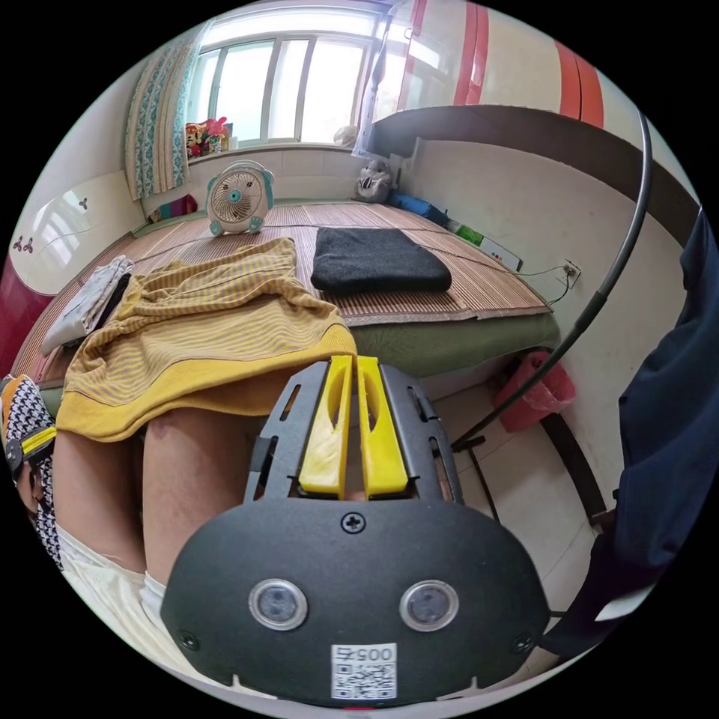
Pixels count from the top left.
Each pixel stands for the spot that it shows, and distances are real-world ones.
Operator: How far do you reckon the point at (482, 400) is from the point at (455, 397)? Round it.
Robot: Roughly 7in.
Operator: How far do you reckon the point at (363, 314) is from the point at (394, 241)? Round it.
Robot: Roughly 16in.
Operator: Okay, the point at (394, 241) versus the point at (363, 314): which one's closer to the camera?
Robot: The point at (363, 314).
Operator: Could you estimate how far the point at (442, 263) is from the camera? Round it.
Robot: Roughly 22in.
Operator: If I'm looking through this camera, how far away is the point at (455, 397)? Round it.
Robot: Roughly 42in.
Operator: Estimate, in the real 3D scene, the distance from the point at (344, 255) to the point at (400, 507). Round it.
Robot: Roughly 25in.
